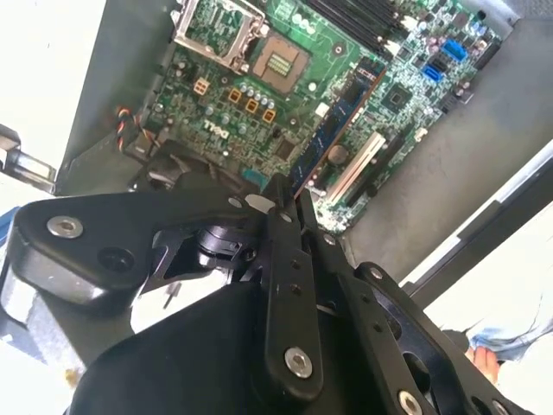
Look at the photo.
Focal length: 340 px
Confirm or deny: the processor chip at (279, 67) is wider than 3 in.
Nope
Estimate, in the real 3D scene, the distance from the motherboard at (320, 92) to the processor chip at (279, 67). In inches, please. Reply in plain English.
A straight line from the motherboard at (320, 92) to the processor chip at (279, 67) would be 1.8 in long.
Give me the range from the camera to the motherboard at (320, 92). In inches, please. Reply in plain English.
Relative to the camera, the motherboard at (320, 92) sits at a depth of 12.6 in.
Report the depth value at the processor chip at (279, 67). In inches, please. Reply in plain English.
The camera sees the processor chip at (279, 67) at a depth of 12.1 in.
